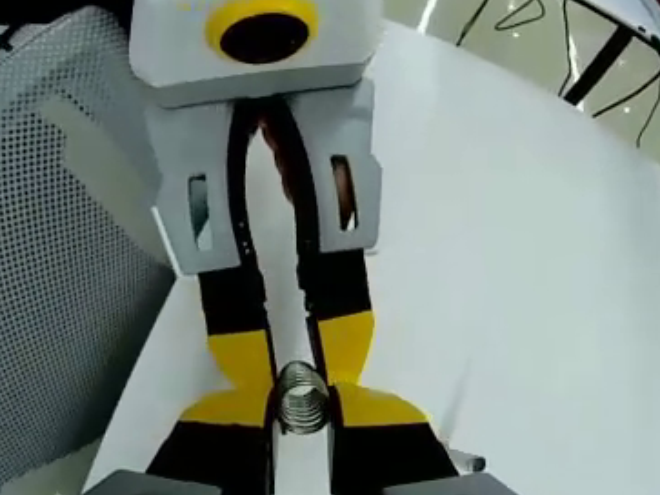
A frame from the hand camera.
**Question:** Looking at this photo, what's the depth of the spring @ (302,399)?
A. 12 centimeters
B. 22 centimeters
**Answer:** A. 12 centimeters

**Question:** The spring @ (302,399) and the spot at pixel (128,219): distance?
A. 18 centimeters
B. 40 centimeters
**Answer:** A. 18 centimeters

**Question:** What's the distance to the spot at pixel (300,90) from the camera position?
A. 6 centimeters
B. 12 centimeters
**Answer:** B. 12 centimeters

**Question:** The spot at pixel (482,284) to the spot at pixel (235,53), how far?
A. 43 centimeters
B. 27 centimeters
C. 11 centimeters
D. 17 centimeters
**Answer:** B. 27 centimeters

